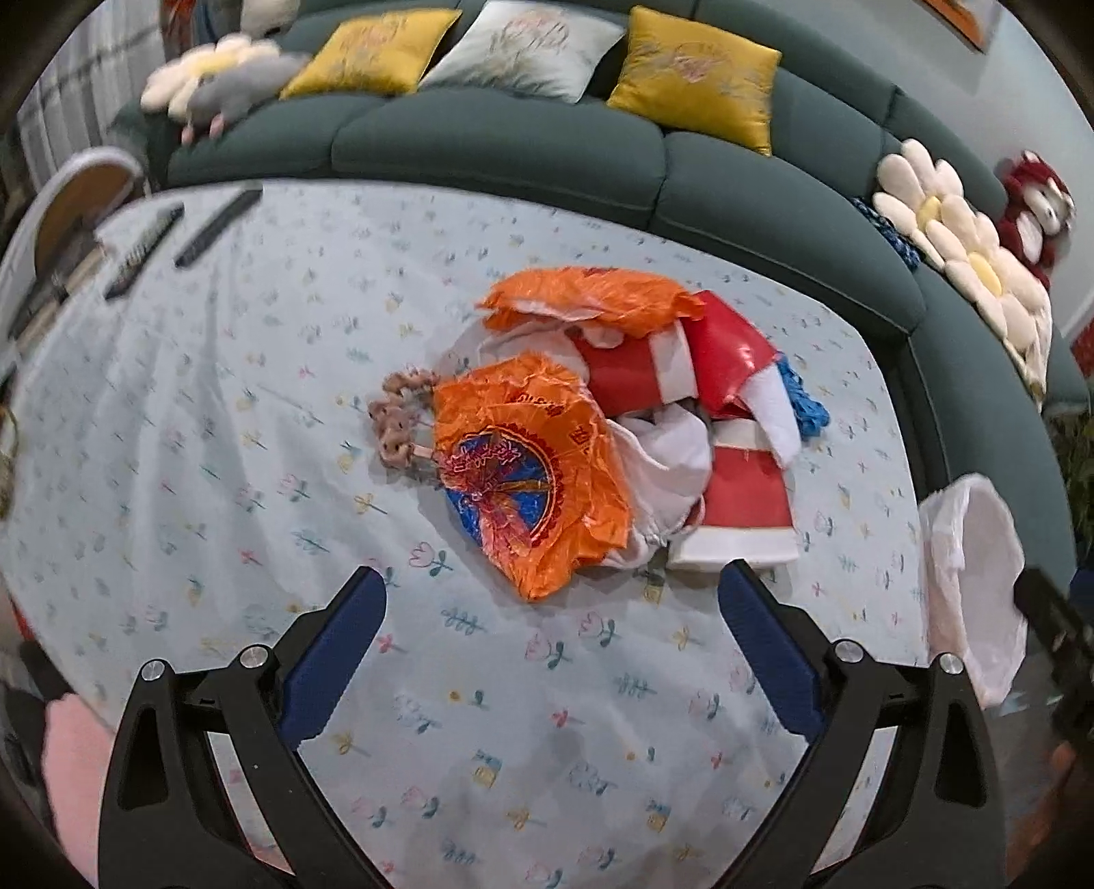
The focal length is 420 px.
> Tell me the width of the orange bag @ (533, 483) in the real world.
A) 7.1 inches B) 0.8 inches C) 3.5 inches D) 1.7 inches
C
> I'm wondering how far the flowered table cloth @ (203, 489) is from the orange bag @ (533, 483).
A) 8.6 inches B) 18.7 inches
A
